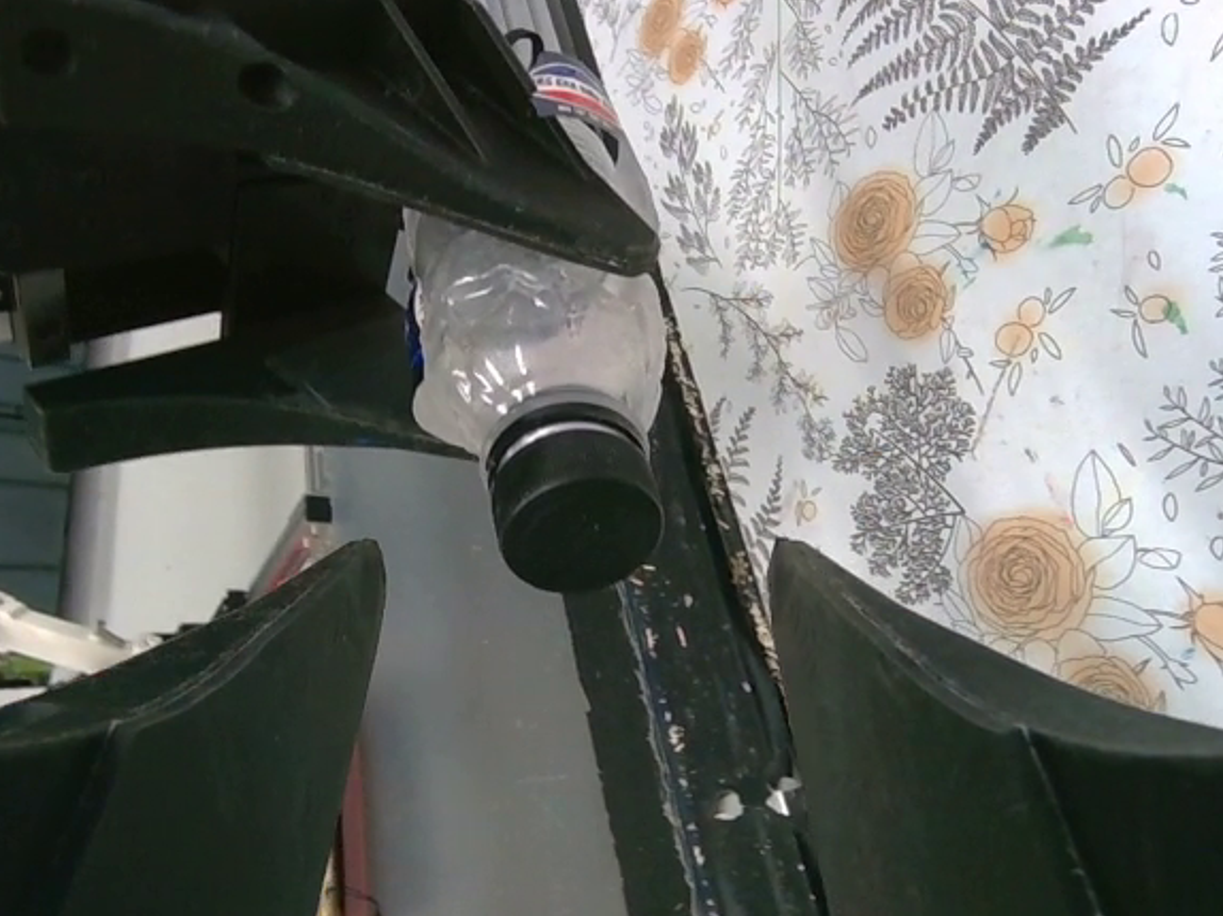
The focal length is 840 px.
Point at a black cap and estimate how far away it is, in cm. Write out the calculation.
Location: (572, 493)
Edge pixels: (556, 417), (593, 588)
Size in the image = √((593 - 556)² + (588 - 417)²) = 175 px
Physical size ≈ 3.1 cm
Depth = focal length · physical size / size in the image = 840 · 3.1 / 175 = 14.9 cm
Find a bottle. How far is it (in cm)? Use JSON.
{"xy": [537, 348], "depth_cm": 16.0}
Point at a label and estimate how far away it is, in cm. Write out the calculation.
Location: (567, 88)
Edge pixels: (531, 78), (610, 101)
Size in the image = √((610 - 531)² + (101 - 78)²) = 82 px
Physical size ≈ 2.0 cm
Depth = focal length · physical size / size in the image = 840 · 2.0 / 82 = 20.5 cm
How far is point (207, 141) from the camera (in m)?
0.150
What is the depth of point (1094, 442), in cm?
24.9
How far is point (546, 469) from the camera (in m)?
0.141
